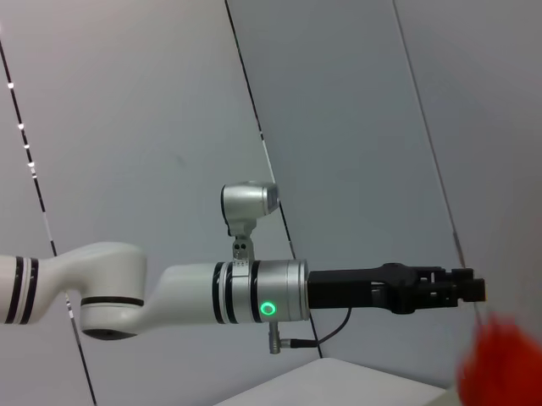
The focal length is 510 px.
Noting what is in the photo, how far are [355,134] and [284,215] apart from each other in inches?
11.00

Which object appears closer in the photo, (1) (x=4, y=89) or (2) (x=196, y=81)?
(1) (x=4, y=89)

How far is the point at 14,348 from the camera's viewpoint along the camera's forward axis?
773 millimetres

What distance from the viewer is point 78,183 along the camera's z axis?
0.84 metres

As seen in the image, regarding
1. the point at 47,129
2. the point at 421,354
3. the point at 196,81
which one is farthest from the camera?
the point at 196,81

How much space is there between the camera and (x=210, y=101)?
948 mm

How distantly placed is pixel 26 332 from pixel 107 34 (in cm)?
50.3

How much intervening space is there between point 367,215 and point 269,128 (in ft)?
0.94

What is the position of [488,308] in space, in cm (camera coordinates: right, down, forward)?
(25.5, 12.6, 62.3)

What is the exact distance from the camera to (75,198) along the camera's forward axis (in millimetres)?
831

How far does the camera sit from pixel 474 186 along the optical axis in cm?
59.9

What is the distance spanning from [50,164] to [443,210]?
1.965ft

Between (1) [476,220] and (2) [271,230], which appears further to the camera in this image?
(2) [271,230]

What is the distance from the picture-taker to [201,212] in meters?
0.92

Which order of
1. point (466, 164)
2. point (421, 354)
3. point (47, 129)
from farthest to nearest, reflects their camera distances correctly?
point (47, 129), point (421, 354), point (466, 164)

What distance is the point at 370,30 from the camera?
68.4 centimetres

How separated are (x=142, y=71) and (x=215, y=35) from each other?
160 millimetres

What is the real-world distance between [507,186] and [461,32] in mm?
176

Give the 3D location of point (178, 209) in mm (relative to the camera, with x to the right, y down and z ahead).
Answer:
(-173, 9, 900)

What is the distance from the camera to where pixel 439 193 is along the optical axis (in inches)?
25.45

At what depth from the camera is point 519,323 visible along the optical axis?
590 mm

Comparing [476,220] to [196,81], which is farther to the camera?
[196,81]

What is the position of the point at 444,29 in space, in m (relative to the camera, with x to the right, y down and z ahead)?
(0.190, -0.199, 0.586)
